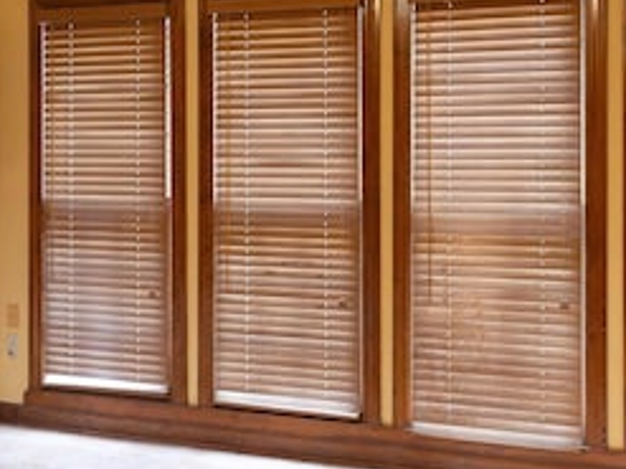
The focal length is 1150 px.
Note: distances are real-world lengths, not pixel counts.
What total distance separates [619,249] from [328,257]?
1192mm

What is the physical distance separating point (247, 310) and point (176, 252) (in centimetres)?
42

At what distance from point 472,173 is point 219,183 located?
1.14m

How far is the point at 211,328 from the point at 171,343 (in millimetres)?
215

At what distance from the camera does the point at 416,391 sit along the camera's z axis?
5.00m

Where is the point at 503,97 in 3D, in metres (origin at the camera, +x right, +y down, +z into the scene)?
(0.76, -0.56, 4.75)

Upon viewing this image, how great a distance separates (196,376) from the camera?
530 centimetres

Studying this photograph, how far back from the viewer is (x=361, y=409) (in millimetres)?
5066

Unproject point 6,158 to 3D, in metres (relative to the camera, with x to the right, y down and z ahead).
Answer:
(-1.51, -0.37, 5.55)

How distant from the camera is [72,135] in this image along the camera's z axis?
17.8 ft

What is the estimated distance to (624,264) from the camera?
4648mm

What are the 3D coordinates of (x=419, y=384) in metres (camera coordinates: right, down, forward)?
(0.44, 0.62, 4.99)

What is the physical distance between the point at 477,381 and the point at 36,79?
8.12 feet

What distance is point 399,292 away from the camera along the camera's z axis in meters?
4.97

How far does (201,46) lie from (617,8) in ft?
5.82

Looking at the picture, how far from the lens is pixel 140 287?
5.36m

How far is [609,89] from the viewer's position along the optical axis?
182 inches

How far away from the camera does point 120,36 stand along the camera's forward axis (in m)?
5.31
